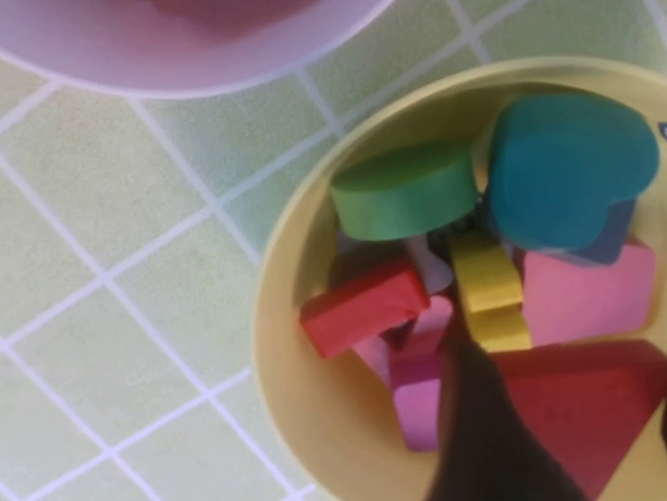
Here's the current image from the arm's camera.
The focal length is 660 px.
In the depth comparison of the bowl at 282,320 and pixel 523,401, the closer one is pixel 523,401.
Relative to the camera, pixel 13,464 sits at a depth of 218 mm.
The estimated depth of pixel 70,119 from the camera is 177 mm.
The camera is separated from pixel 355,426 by 180 mm.
